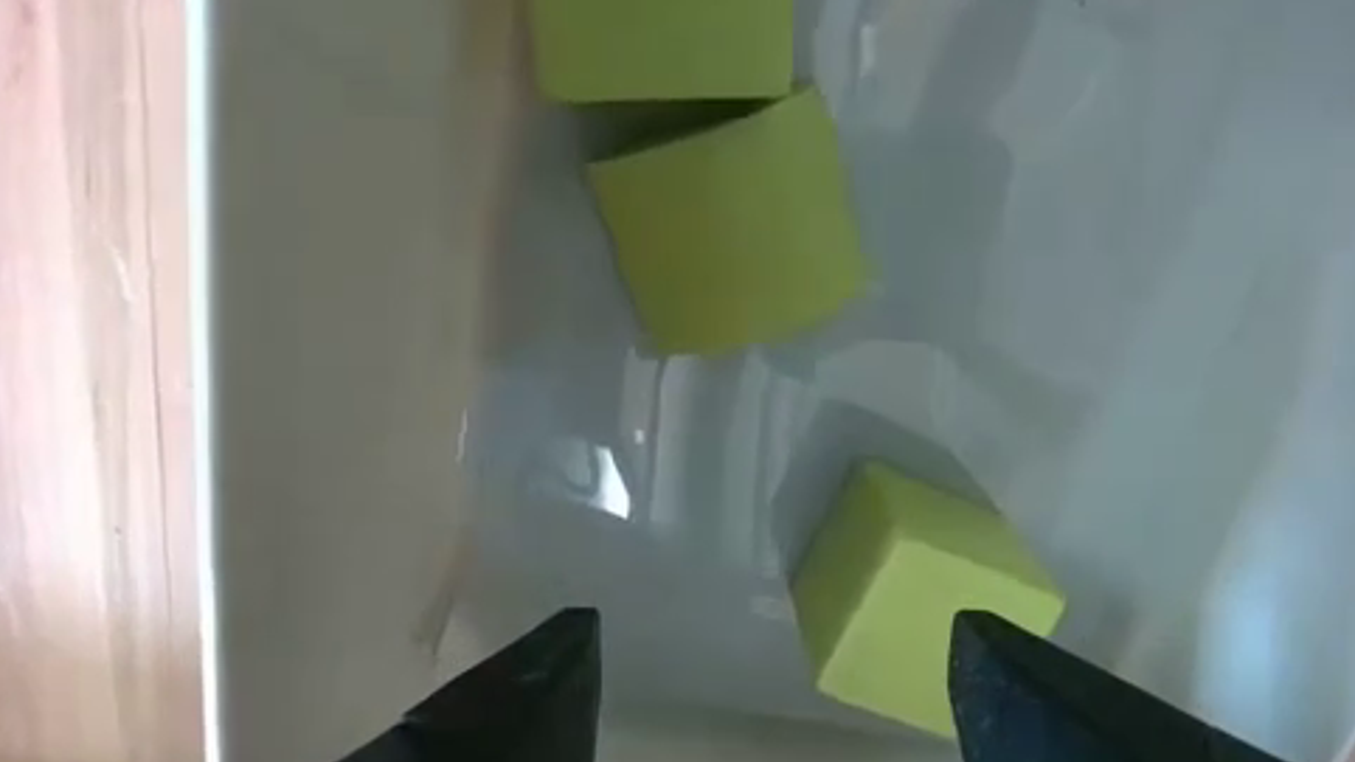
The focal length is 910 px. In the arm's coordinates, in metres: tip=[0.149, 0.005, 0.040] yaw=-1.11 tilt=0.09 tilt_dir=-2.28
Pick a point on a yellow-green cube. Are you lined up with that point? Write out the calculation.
Yellow-green cube: at (636, 40)
Where the gripper would land: (754, 468)
Error right in the picture ≈ -0.017 m
Error up in the picture ≈ 0.067 m
Picture right, in the arm's axes = (cos(yaw), sin(yaw)) = (cos(-1.11), sin(-1.11)) = (0.445, -0.896)
Picture up, in the arm's axes = (-sin(yaw), cos(yaw)) = (0.896, 0.445)
Move = error right · picture right + error up · picture up = -0.017 · (0.445, -0.896) + 0.067 · (0.896, 0.445) = (0.052, 0.045) m
Target = tip + move = (0.149, 0.005) + (0.052, 0.045) = (0.201, 0.050) m
Length of the move = √(0.052² + 0.045²) = 0.069 m
Lined up (within 0.02 m)? 0.069 ≥ 0.02, so no
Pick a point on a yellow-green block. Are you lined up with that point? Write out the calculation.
Yellow-green block: at (723, 206)
Where the gripper would land: (754, 468)
Error right in the picture ≈ -0.006 m
Error up in the picture ≈ 0.048 m
Picture right, in the arm's axes = (cos(yaw), sin(yaw)) = (cos(-1.11), sin(-1.11)) = (0.445, -0.896)
Picture up, in the arm's axes = (-sin(yaw), cos(yaw)) = (0.896, 0.445)
Move = error right · picture right + error up · picture up = -0.006 · (0.445, -0.896) + 0.048 · (0.896, 0.445) = (0.040, 0.027) m
Target = tip + move = (0.149, 0.005) + (0.040, 0.027) = (0.189, 0.032) m
Length of the move = √(0.040² + 0.027²) = 0.048 m
Lined up (within 0.02 m)? 0.048 ≥ 0.02, so no
